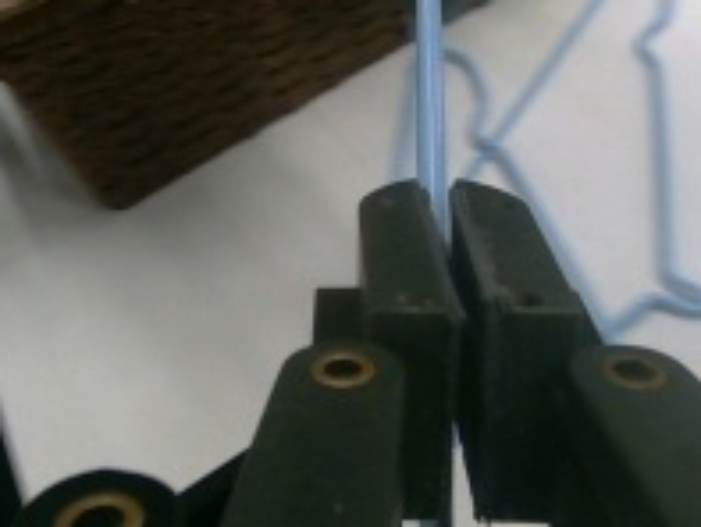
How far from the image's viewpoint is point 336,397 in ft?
0.225

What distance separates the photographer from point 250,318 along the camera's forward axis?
0.342 meters

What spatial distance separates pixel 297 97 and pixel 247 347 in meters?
0.143

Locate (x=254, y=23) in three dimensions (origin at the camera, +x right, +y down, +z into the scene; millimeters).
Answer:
(-46, -115, 364)

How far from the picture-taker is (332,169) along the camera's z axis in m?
0.381

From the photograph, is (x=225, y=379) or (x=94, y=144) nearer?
(x=225, y=379)

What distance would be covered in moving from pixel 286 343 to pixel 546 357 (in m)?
0.258

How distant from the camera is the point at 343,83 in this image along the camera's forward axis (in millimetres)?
414

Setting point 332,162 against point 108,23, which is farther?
point 332,162

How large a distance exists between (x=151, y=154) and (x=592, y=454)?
34.6cm

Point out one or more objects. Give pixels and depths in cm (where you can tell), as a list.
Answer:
- brown wicker basket (325, 33): 38.9 cm
- blue wire hanger (428, 12)

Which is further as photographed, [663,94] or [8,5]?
[663,94]

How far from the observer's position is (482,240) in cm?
9.2

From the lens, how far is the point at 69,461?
32.3cm

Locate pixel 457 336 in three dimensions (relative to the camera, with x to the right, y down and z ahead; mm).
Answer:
(11, 7, 79)

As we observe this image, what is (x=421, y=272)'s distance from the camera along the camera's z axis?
0.281 feet

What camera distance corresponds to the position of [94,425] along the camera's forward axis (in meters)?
0.330
